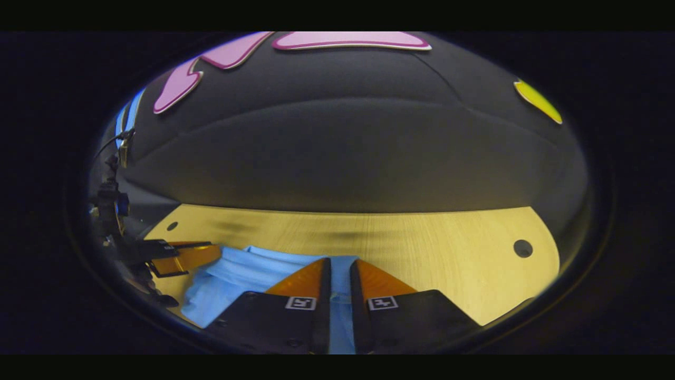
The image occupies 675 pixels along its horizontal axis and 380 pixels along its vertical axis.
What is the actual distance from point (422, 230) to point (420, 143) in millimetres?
174

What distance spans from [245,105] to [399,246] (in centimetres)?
31.9

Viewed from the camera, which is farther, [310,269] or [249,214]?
[249,214]

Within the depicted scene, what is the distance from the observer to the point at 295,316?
0.052 meters

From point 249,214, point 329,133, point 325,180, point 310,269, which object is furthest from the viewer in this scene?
point 249,214

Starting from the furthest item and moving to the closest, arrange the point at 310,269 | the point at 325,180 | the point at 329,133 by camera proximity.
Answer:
1. the point at 325,180
2. the point at 329,133
3. the point at 310,269

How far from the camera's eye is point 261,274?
0.596 feet

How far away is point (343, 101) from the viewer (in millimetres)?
131

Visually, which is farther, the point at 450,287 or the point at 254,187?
the point at 254,187

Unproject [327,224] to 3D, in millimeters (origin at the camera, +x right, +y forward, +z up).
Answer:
(-19, 304, -46)

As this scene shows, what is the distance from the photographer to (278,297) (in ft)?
0.224

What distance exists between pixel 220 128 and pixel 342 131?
0.181 m

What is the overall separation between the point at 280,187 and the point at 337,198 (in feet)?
0.339

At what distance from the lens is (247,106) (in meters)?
0.129

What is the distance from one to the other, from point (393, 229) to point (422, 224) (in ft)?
0.200

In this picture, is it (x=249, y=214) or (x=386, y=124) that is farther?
(x=249, y=214)

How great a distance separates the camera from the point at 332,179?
0.778 ft

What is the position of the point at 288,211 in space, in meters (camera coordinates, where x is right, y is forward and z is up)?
(-0.110, 0.348, -0.023)

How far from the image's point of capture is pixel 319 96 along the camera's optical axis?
0.414 feet

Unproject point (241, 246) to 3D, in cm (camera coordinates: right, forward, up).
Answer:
(-19.5, 26.5, -10.1)

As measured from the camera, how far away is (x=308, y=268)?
12.1cm

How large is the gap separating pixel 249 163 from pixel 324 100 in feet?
0.538

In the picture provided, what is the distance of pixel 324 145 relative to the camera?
7.32 inches
